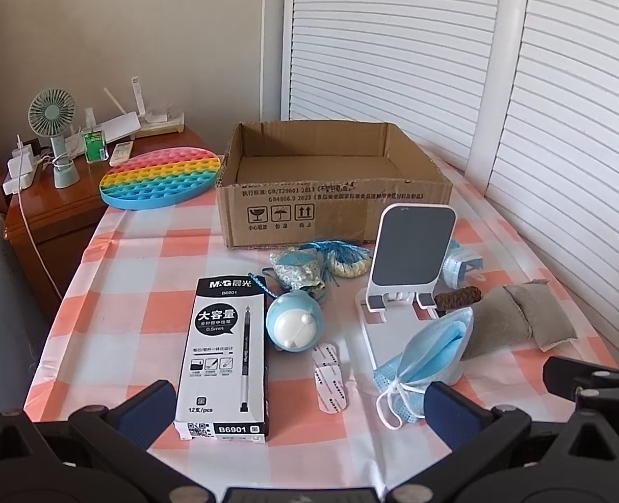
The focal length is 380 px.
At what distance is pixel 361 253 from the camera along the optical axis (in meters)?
0.397

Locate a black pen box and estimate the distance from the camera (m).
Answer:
[226,359], 0.271 m

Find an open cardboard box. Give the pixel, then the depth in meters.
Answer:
(331, 202), 0.395 meters

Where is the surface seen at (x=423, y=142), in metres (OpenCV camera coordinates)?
(0.234, -0.229, 0.741)

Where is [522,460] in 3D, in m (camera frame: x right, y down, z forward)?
(0.054, 0.050, 0.074)

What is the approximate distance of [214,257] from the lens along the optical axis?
0.409 m

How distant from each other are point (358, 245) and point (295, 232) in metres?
0.073

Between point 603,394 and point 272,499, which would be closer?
point 272,499

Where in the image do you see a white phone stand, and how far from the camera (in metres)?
(407, 268), 0.317 metres

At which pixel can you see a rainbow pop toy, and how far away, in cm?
(162, 176), 54.5 cm

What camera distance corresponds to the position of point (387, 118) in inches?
32.02

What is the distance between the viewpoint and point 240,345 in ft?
0.930

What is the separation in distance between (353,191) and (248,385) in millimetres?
227

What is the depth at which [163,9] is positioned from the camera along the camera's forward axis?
0.843 meters

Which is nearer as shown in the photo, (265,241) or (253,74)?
(265,241)

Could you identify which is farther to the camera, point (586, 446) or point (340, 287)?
point (340, 287)

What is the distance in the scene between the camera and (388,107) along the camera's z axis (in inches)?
31.32

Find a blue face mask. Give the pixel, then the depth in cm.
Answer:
(427, 354), 24.8 cm

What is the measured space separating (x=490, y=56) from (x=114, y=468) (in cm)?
65.8

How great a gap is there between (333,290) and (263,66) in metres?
0.967

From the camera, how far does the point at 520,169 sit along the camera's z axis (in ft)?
1.736

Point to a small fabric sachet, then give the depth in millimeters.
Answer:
[299, 268], 357 millimeters

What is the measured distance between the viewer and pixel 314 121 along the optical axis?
587mm
